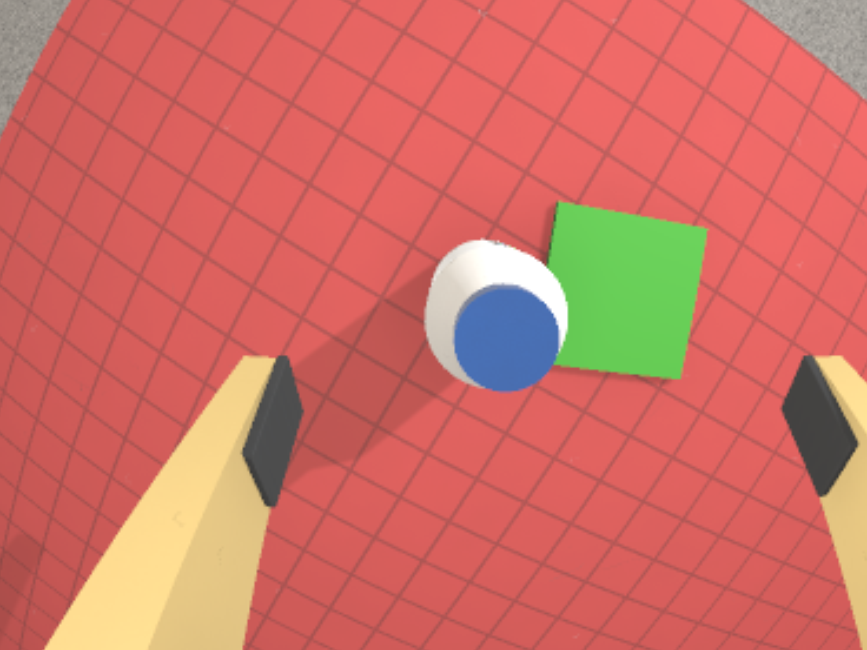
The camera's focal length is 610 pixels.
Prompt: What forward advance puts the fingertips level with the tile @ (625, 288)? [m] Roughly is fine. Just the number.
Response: 0.17

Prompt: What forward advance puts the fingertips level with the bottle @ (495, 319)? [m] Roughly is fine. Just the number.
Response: 0.07

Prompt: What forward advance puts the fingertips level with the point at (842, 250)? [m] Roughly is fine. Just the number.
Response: 0.19

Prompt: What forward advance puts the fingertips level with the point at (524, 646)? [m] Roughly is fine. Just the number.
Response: 0.06

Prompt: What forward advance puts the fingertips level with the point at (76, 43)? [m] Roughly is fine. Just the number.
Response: 0.22

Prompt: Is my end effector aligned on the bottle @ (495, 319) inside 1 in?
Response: no

